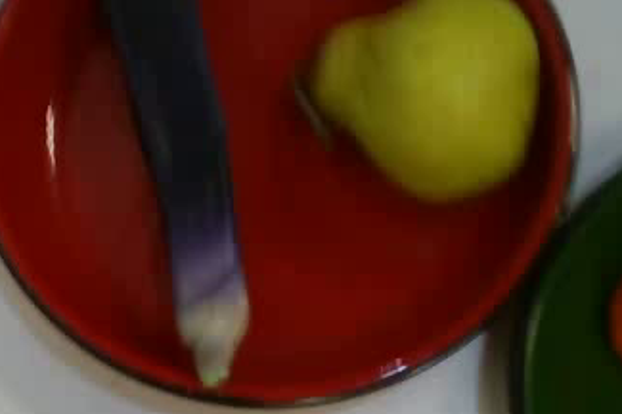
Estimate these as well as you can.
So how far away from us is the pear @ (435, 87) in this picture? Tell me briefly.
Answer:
Measured from the camera, the pear @ (435, 87) is 43.0 centimetres away.
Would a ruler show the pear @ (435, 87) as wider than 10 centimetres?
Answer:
No
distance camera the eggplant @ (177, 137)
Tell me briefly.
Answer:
From the lens, the eggplant @ (177, 137) is about 46.8 centimetres away.
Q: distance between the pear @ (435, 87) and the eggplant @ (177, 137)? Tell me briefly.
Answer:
distance from the pear @ (435, 87) to the eggplant @ (177, 137) is roughly 10.2 centimetres
